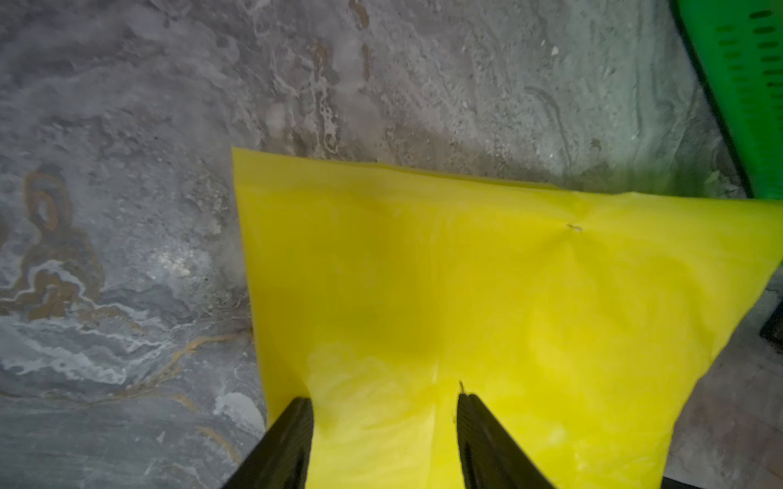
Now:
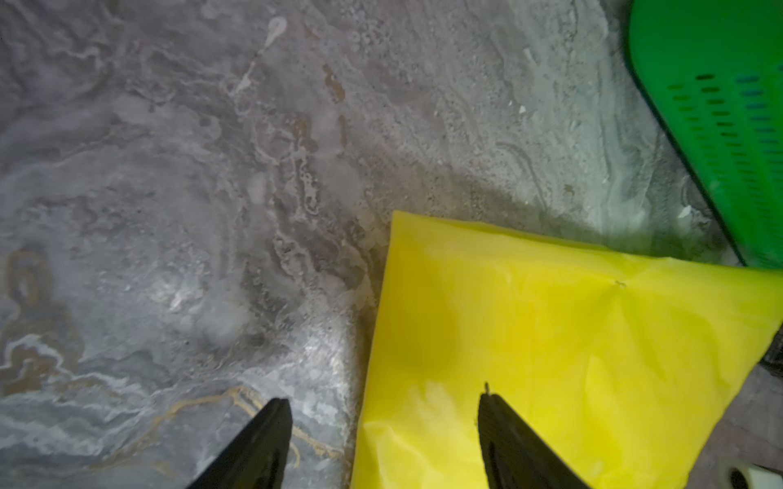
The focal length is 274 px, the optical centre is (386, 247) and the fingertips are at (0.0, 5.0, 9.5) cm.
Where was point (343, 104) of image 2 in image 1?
[366, 32]
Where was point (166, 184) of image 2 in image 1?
[182, 109]
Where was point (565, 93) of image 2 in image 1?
[601, 35]
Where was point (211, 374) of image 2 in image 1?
[229, 312]
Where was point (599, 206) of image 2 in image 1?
[625, 165]
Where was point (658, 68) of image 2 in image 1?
[706, 7]
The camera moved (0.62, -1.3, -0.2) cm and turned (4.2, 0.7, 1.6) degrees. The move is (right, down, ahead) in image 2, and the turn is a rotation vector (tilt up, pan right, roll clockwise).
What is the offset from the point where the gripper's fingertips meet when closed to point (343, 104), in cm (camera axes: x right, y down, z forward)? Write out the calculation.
Same point in image 1: (366, 32)
Lens distortion: small
Without the rotation = (366, 32) rotated by (-4.2, -0.7, -1.6) degrees = (358, 63)
Disparity in y = 63 − 104 = -41 px
Pixels from centre = 63 − 247 = -184 px
Depth = (focal length × move down − pixels from centre × move ahead) / disparity = (274 × (-1.3) − (-184) × (-0.2)) / (-41) = (-356.2 − 36.8) / (-41) = -393 / (-41) = 9.6 cm
Right of the camera ≈ -1.5 cm
Down from the camera ≈ -4.7 cm
Offset = (right, down, depth) − fingertips = (-1.5, -4.7, 9.6) − (0.0, 5.0, 9.5) = (-1.5, -9.7, 0.1) cm
Between the fingers? no
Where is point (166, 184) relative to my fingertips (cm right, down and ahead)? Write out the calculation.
Same point in image 1: (182, 109)
Lens distortion: small, but non-square pixels can throw off triangulation
Depth ≈ 9.0 cm
Right of the camera = (x − centre x) × depth / focal length = (166 − 386) × 9.0 / 274 = -7.2 cm
Down from the camera = (y − centre y) × depth / focal length = (184 − 247) × 9.0 / 274 = -2.1 cm
Offset = (right, down, depth) − fingertips = (-7.2, -2.1, 9.0) − (0.0, 5.0, 9.5) = (-7.2, -7.1, -0.5) cm
Between the fingers? no
